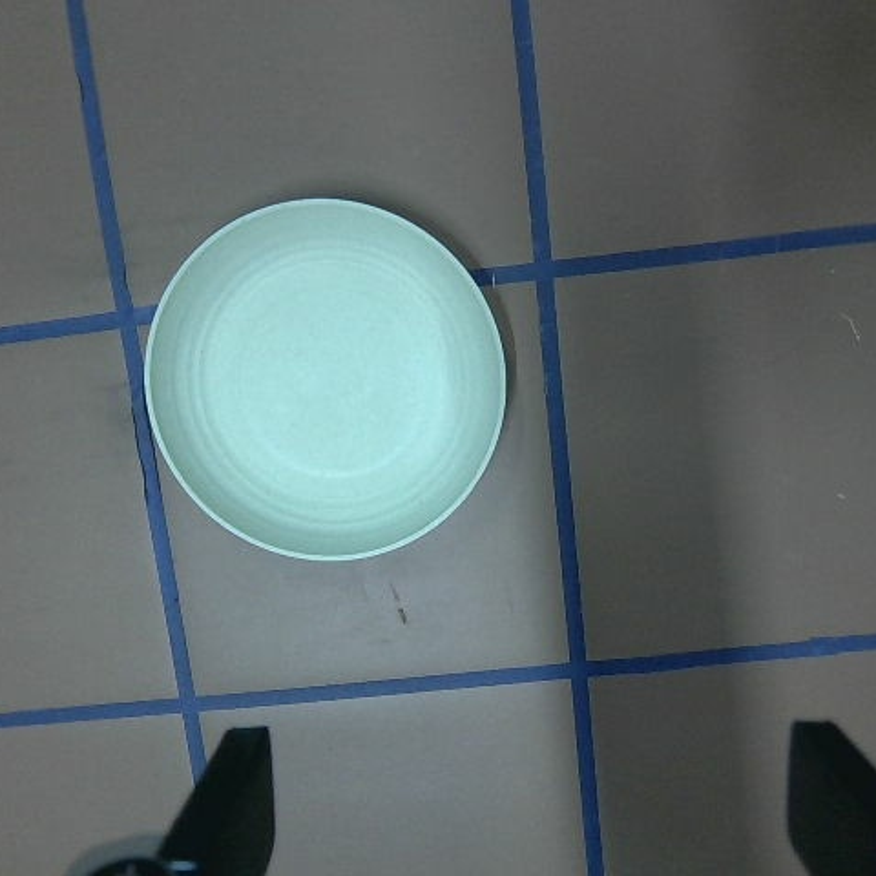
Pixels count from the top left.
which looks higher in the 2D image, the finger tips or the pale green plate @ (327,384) the pale green plate @ (327,384)
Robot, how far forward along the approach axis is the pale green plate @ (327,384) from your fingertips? around 0.335m
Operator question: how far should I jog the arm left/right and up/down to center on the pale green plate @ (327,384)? left 0.089m, up 0.055m
